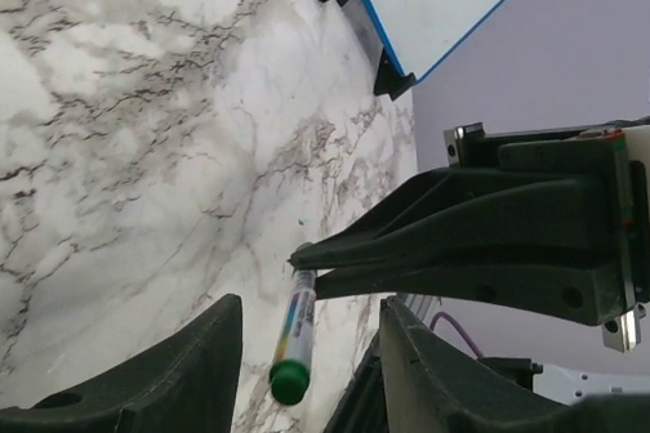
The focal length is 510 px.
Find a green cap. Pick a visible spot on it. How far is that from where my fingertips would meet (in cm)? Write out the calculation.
Where the fingertips would meet: at (310, 308), depth ≈ 14.9 cm
Green cap: at (286, 376), depth ≈ 12.6 cm
Forward = object depth − fingertip depth = 12.6 − 14.9 = -2.3 cm
Right of the fingertips ≈ -0.5 cm
Down from the fingertips ≈ 1.4 cm
Straight-line distance = √(forward² + right² + down²) = √((-2.3)² + (-0.5)² + 1.4²) = 2.7 cm
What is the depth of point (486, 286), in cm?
19.0
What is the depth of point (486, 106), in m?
0.668
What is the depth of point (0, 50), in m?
0.140
